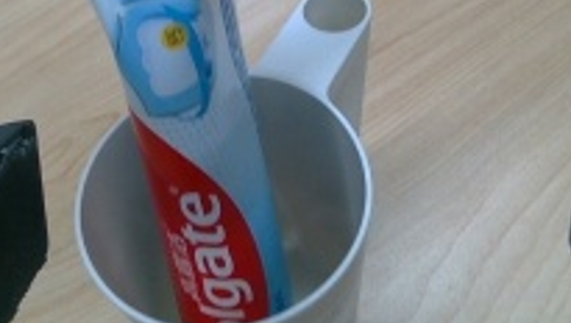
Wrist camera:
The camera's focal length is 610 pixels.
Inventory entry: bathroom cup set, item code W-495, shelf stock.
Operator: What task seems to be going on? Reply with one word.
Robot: Placing
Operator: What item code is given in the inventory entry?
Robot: W-495
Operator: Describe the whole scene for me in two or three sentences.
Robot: A red, white and blue Colgate package stands at a slant inside a pale grey-white cup with a hollow tube-shaped part on its side. The cup is on a light wood-grain surface. A dark shape, probably part of the gripper, shows at the left edge.
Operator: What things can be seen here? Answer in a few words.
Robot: Toothpaste tube, pale cup, wooden surface, dark gripper part
Operator: In terms of distance to the camera, which is greater: the spot at pixel (257, 235) or the spot at pixel (93, 15)?
Robot: spot at pixel (93, 15)
